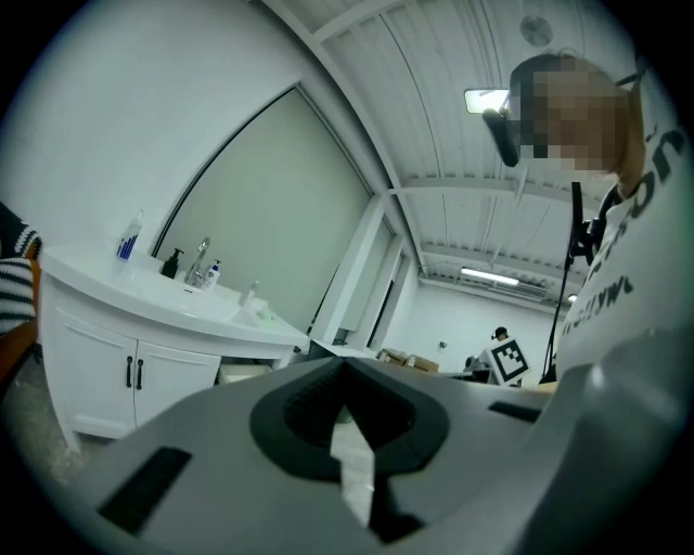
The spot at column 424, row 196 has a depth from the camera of 7.0 feet.
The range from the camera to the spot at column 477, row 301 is 11.6 feet.
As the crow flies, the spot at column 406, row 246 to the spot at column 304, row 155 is 8.1 feet.
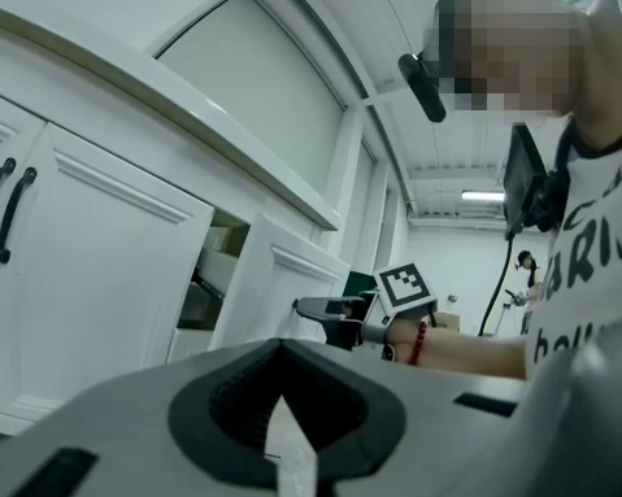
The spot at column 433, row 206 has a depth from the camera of 12.8 feet.
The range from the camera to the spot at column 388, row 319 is 0.7 feet.
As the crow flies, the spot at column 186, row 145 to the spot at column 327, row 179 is 5.3 feet.
